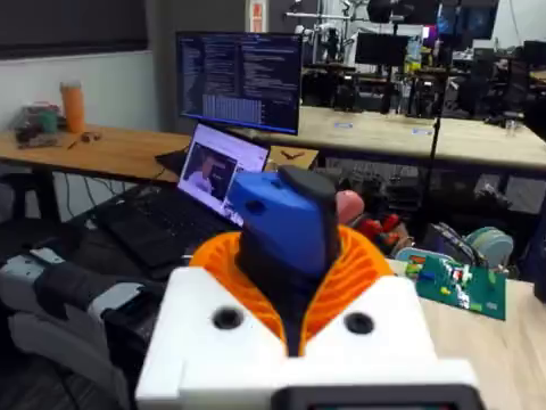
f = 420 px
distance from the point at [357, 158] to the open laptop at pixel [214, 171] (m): 1.2
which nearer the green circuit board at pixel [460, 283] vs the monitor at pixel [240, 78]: green circuit board
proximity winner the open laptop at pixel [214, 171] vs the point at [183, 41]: open laptop at pixel [214, 171]
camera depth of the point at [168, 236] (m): 1.0
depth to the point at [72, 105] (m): 2.1
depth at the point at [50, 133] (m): 2.1
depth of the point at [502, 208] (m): 2.1
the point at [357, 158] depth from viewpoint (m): 2.1
